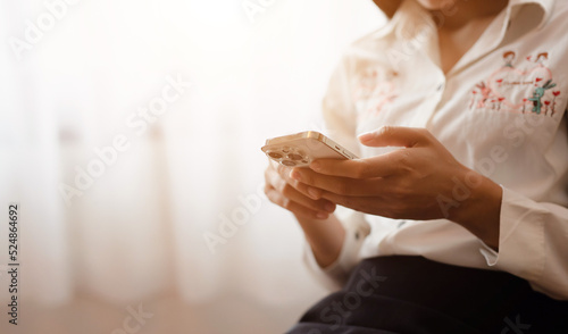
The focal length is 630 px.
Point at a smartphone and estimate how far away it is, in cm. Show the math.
Location: (303, 149)
Edges: (261, 148), (356, 156)
Size in pixels = √((356 - 261)² + (156 - 148)²) = 95 px
Real size ≈ 8.3 cm
Depth = focal length · real size / size in pixels = 630 · 8.3 / 95 = 55.0 cm
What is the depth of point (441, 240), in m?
0.686
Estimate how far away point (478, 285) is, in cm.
65.0
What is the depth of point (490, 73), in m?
0.702
